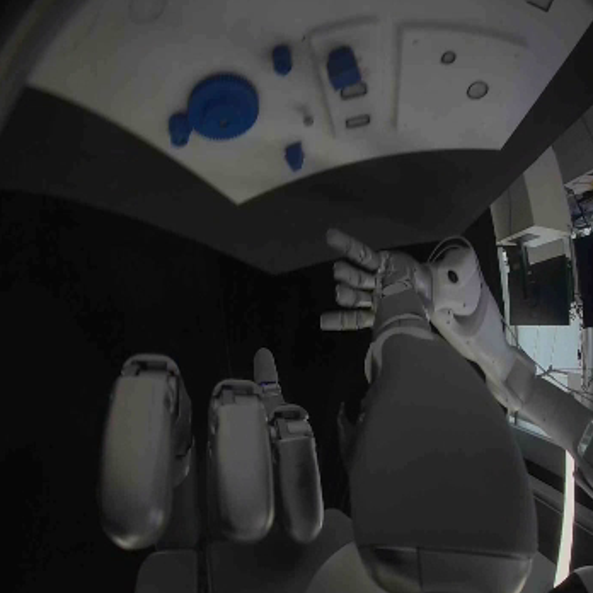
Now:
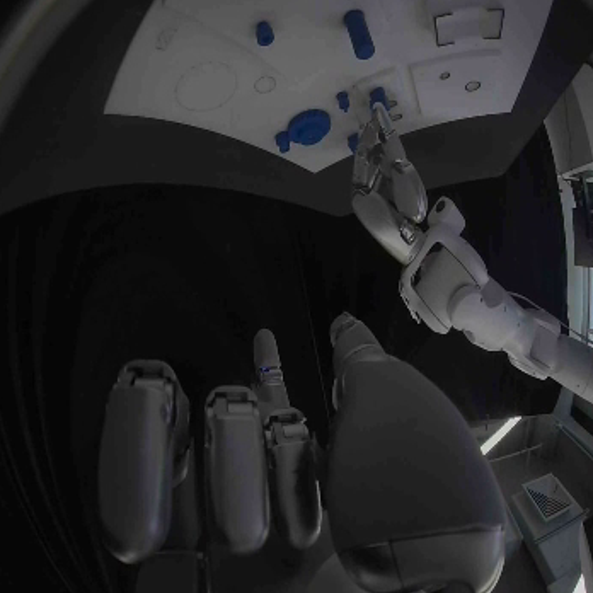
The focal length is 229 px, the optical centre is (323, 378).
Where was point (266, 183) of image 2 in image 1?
[169, 210]
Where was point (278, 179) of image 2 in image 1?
[186, 207]
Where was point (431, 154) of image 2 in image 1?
[392, 198]
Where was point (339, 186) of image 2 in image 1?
[272, 231]
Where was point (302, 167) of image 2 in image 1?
[219, 192]
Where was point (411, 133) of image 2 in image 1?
[374, 161]
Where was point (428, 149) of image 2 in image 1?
[393, 185]
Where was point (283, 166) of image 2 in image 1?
[191, 184]
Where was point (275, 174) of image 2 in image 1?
[180, 197]
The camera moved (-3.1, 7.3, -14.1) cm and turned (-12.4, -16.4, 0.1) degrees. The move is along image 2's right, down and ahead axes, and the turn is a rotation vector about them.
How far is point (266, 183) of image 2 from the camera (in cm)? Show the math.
In image 1: (169, 210)
Lens distortion: too large to triangulate
Depth ≈ 39.5 cm
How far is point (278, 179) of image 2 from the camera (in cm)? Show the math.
In image 1: (186, 207)
Lens distortion: too large to triangulate
Depth ≈ 39.6 cm
